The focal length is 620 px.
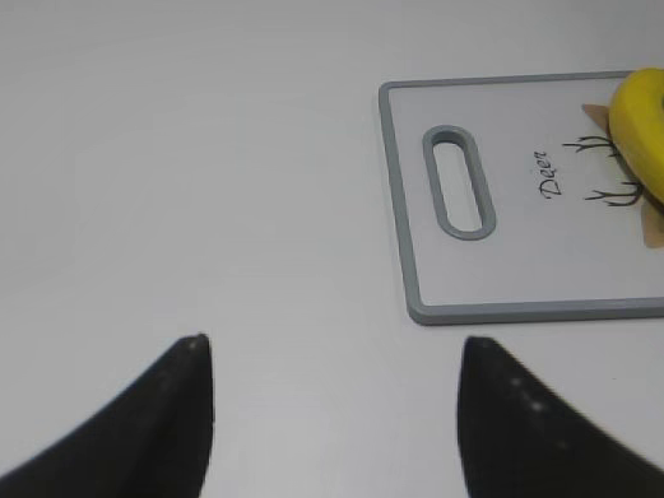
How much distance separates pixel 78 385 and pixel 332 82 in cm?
31.0

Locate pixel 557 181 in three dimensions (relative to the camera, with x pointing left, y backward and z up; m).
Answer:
(-0.160, -0.446, 0.048)

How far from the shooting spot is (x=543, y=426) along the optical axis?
8.7 centimetres

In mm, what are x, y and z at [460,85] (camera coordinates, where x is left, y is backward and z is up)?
(-106, -513, 135)

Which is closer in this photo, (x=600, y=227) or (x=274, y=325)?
(x=274, y=325)

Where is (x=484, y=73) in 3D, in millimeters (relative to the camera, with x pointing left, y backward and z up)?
(-131, -531, 151)

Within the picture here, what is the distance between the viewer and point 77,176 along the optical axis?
463 millimetres

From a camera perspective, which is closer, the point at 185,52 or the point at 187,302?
the point at 187,302

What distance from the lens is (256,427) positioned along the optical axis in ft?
1.141

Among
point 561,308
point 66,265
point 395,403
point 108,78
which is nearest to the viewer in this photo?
point 395,403

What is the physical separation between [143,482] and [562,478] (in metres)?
0.051

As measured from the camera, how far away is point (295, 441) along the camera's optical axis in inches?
13.52

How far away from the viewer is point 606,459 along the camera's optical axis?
0.079 metres

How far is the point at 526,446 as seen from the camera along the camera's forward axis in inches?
3.44

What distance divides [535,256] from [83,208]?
1.027 feet

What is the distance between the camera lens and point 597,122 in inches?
18.99

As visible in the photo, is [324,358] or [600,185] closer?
[324,358]

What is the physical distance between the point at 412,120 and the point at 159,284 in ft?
0.753

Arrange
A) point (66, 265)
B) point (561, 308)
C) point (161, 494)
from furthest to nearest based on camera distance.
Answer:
point (66, 265)
point (561, 308)
point (161, 494)

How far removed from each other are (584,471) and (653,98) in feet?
1.455

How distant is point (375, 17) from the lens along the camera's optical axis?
586mm

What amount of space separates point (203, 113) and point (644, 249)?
33.9 centimetres

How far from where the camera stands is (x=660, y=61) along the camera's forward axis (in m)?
0.536
